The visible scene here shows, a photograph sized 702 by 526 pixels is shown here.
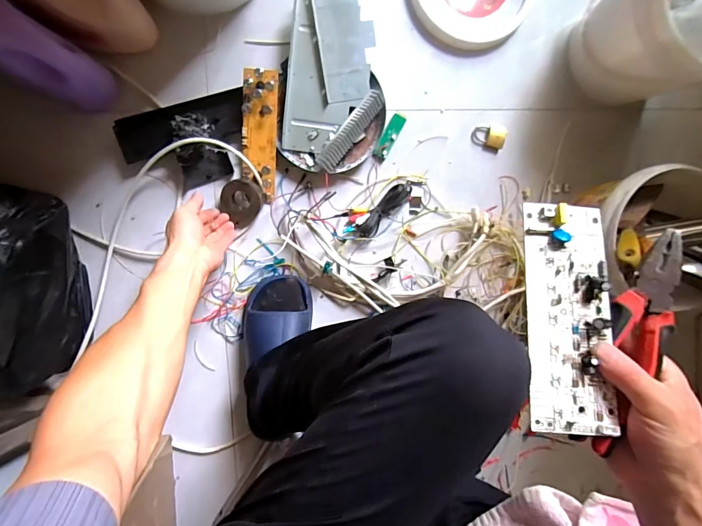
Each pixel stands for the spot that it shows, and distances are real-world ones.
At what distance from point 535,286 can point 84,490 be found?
35.2 cm

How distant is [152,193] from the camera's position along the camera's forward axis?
2.122 feet

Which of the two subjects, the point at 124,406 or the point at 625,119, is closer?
the point at 124,406

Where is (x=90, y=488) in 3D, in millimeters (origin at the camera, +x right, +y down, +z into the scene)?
(-158, 137, 238)

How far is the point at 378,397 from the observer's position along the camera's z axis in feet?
0.977

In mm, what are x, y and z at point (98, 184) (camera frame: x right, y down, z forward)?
(-411, -129, 636)

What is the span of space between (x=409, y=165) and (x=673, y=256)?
0.438 meters

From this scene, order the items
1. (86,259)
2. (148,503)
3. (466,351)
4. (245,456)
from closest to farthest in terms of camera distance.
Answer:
(466,351) → (148,503) → (86,259) → (245,456)

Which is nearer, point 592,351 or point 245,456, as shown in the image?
point 592,351

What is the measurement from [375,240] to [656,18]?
499 millimetres

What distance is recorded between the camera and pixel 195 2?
584mm

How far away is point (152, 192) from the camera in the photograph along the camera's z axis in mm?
646

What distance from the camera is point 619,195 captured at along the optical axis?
0.600 m

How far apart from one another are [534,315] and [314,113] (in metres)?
0.484

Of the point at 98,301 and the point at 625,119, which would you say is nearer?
the point at 98,301

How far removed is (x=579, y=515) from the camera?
44.5 centimetres

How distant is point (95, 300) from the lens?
2.099 ft

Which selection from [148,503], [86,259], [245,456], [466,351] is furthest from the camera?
[245,456]

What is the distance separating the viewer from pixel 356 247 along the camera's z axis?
70.3cm

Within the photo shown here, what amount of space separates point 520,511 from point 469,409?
31.0cm

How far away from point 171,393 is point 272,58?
546mm

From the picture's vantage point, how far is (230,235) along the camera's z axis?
2.060 ft

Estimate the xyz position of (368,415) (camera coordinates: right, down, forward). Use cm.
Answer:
(1.3, 11.5, 29.7)
